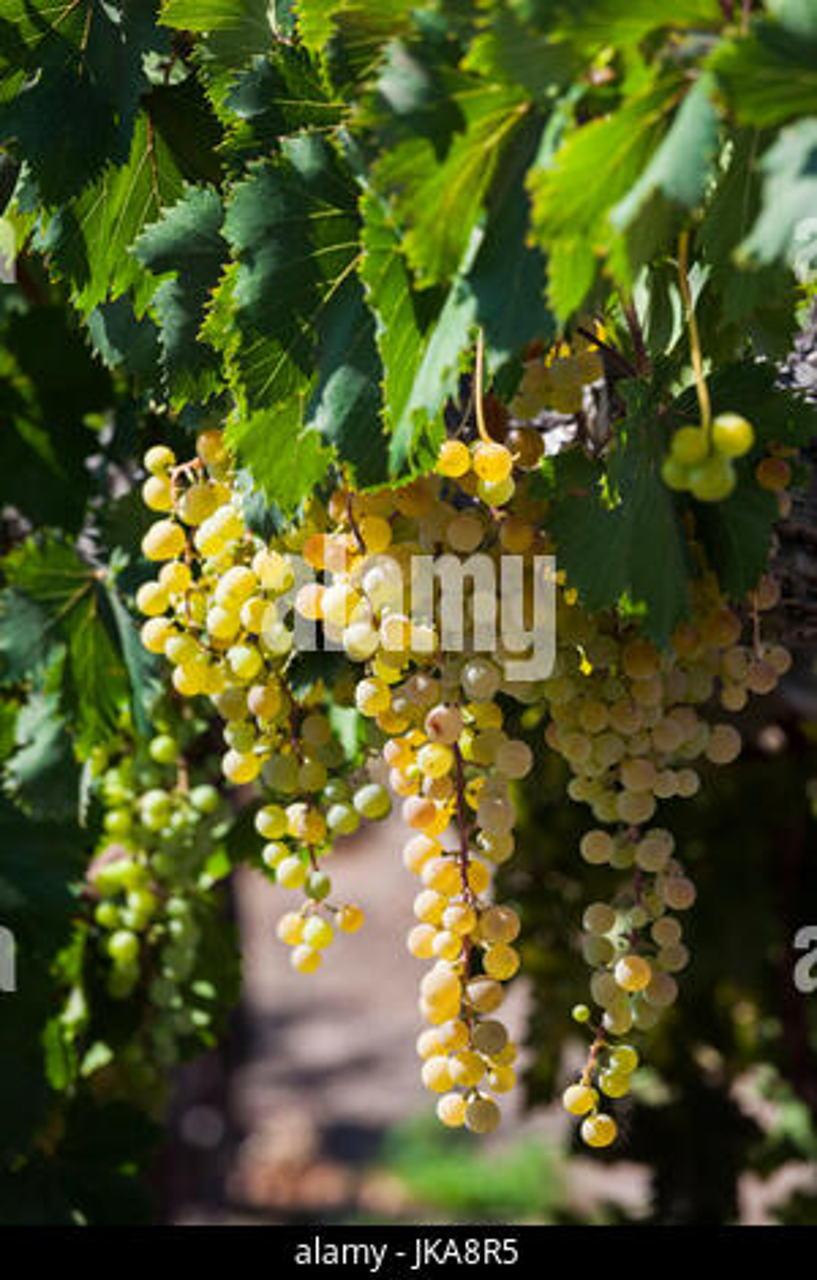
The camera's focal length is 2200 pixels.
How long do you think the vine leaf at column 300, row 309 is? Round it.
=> 5 inches
